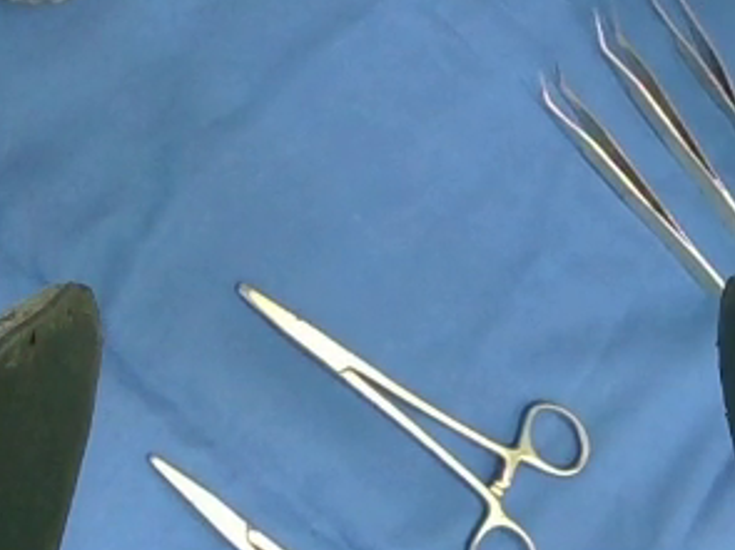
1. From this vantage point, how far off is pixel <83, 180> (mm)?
322 millimetres.
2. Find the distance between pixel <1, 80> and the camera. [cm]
31.5 centimetres.
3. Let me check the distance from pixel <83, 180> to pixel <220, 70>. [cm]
5.8 centimetres.
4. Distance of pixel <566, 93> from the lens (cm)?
41.1 centimetres.
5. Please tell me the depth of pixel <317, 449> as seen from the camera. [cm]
34.4 centimetres.
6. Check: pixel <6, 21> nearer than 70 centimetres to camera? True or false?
True.
